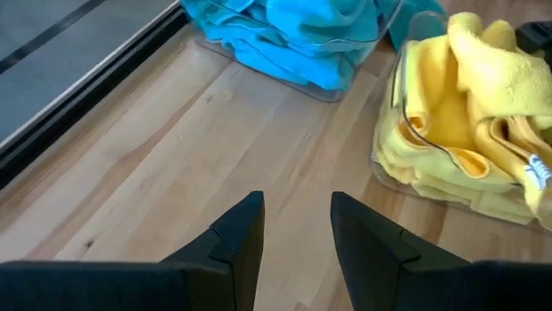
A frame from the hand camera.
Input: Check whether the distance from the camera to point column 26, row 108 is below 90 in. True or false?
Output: true
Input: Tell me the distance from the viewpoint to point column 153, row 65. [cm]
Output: 37.6 cm
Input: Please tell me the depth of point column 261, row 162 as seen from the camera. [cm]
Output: 32.2 cm
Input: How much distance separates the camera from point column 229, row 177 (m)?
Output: 0.310 m
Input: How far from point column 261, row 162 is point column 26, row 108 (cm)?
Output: 149.4 cm
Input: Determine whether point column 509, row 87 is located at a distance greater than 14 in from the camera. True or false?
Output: false
